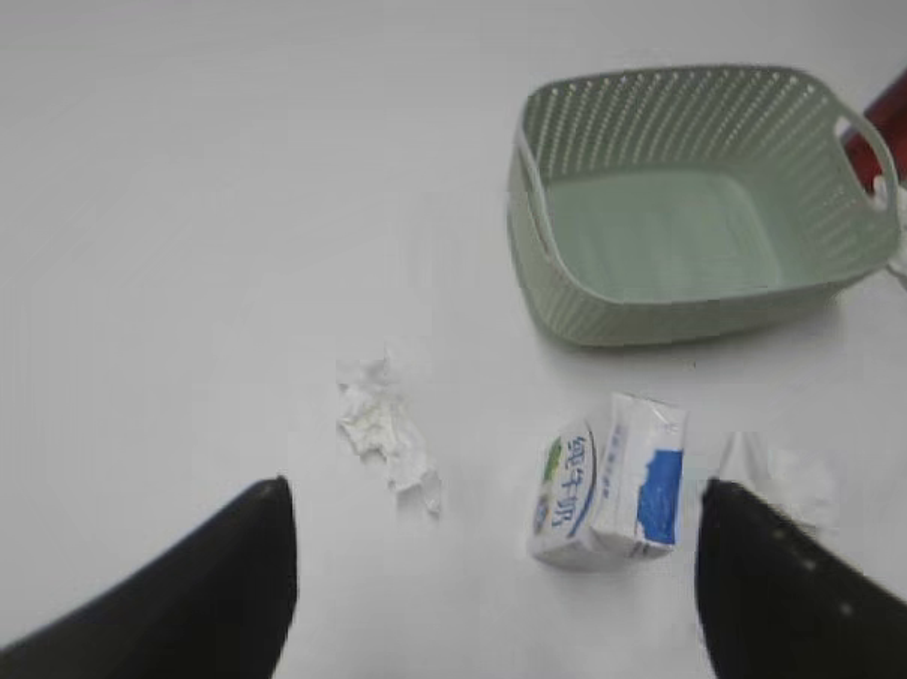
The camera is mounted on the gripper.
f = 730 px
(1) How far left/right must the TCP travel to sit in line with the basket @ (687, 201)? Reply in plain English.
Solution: Estimate: 5.4 in right.
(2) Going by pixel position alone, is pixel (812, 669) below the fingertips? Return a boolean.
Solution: True.
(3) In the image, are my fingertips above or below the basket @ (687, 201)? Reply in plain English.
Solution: The fingertips appear below the basket @ (687, 201) in the image.
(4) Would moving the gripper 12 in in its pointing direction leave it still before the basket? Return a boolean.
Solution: True
